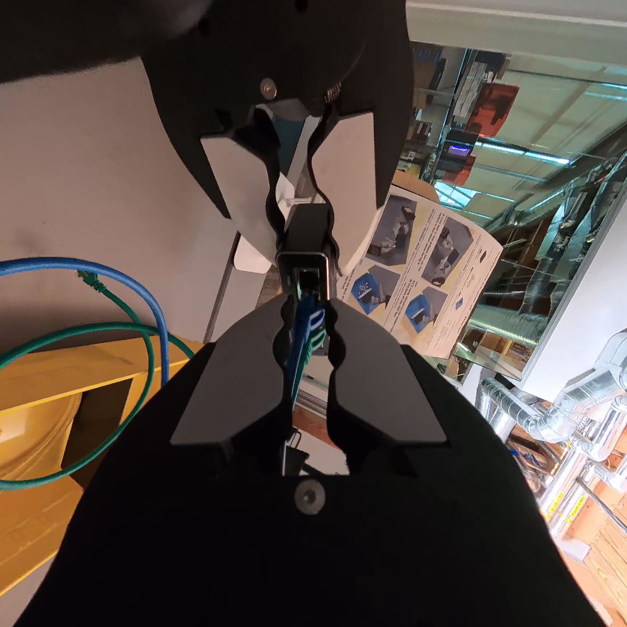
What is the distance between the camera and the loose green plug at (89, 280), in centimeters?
About 26.6 centimeters from the camera.
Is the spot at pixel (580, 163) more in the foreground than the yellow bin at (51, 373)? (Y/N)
N
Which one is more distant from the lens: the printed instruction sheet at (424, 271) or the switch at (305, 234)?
It would be the printed instruction sheet.
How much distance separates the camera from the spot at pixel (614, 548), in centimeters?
214.9 centimeters, roughly.
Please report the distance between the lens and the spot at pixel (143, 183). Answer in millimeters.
Depth: 322 millimeters.
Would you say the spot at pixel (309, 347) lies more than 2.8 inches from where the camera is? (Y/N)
Y
